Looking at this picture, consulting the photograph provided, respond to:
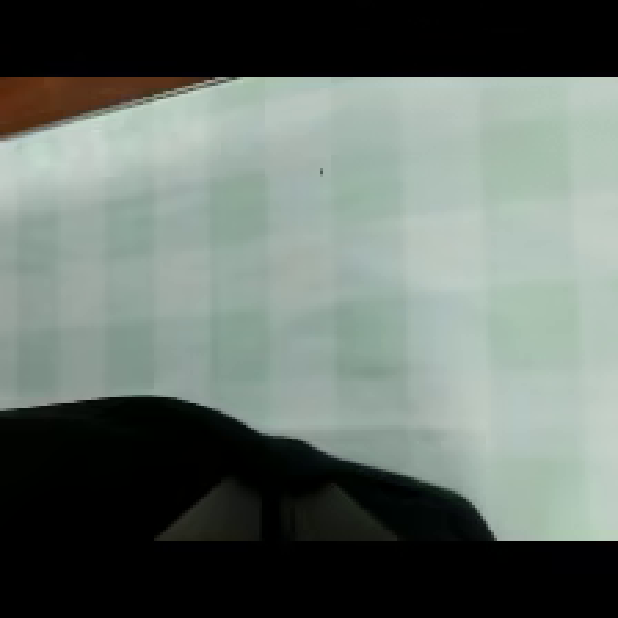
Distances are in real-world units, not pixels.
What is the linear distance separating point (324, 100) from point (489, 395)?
189 millimetres

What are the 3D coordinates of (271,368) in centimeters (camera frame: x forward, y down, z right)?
(37.0, 1.5, 0.2)

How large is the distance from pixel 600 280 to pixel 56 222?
0.346m

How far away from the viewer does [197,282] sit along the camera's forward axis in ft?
1.314

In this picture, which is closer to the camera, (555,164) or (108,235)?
(555,164)

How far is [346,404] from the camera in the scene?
348 mm

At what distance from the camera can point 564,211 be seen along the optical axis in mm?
305

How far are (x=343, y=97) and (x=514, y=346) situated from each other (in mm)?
167

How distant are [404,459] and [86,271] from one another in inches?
9.83

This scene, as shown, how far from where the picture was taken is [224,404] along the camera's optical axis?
15.00 inches

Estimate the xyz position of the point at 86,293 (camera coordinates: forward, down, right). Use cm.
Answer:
(43.6, -3.4, -12.5)

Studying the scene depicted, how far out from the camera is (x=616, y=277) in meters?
0.295

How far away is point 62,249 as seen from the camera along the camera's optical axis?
0.447m

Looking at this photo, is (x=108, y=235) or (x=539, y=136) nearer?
(x=539, y=136)

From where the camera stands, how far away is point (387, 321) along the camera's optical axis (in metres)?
0.341

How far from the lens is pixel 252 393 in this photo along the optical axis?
0.373 metres

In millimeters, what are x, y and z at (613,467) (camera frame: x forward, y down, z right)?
(290, 57, 158)

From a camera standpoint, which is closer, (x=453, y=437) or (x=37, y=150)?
(x=453, y=437)

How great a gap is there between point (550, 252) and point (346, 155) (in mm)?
122

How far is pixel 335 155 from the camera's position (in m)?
0.359

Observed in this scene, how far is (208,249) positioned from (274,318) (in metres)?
0.066
